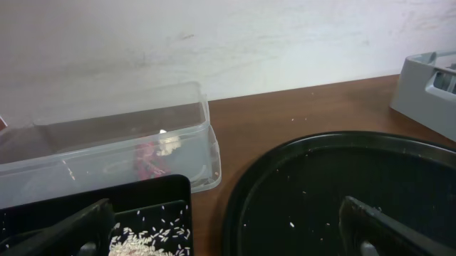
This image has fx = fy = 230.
**Which direction, left or right, aligns the end effector with the tub at [107, 153]?**
Left

**how much further does the gripper need to advance to be level with the tub at [107, 153]**
171 mm

